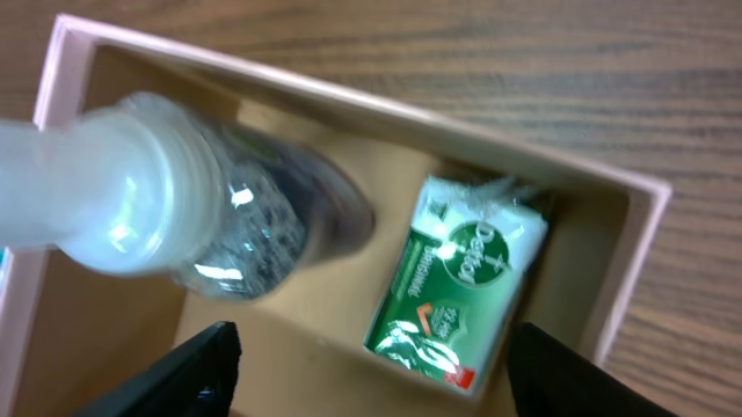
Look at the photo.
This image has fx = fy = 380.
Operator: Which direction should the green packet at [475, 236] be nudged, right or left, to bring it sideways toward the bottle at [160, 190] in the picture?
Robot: left
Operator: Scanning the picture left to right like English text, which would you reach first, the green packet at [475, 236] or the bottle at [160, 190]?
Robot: the bottle
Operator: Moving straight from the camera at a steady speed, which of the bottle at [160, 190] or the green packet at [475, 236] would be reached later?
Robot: the green packet
